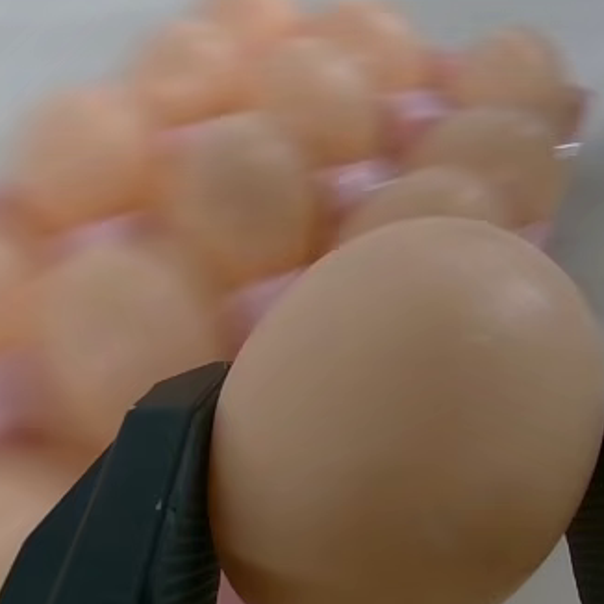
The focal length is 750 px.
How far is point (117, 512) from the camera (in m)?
0.065
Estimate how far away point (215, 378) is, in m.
0.088
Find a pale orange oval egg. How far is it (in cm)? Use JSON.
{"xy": [410, 414], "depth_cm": 7.2}
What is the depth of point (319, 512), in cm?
7.1
